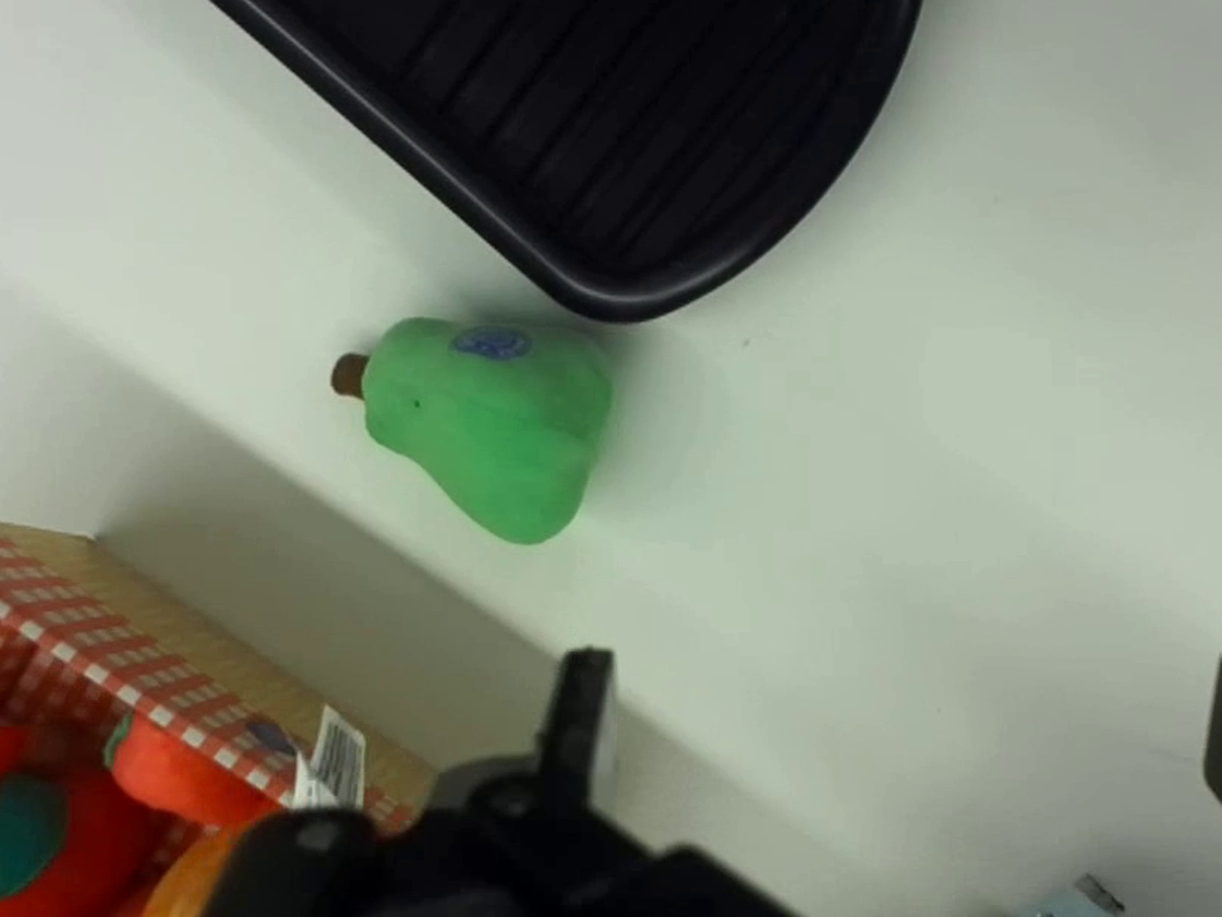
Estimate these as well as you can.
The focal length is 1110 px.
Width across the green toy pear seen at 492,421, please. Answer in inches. roughly 3.1 inches
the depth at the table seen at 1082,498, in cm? roughly 37.6 centimeters
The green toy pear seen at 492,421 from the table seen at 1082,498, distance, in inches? roughly 7.8 inches
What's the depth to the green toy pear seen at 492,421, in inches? roughly 12.9 inches
